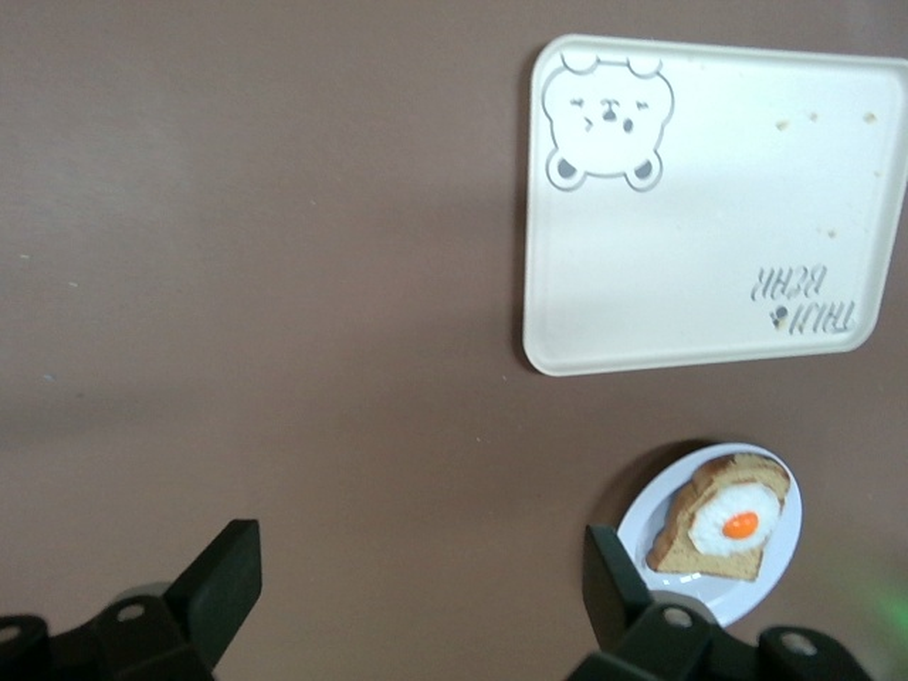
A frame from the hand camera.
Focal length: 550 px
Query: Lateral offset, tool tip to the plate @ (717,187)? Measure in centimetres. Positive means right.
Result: 24
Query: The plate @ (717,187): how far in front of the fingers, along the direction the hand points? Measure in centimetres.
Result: 33
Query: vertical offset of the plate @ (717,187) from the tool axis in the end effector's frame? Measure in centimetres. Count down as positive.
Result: -17
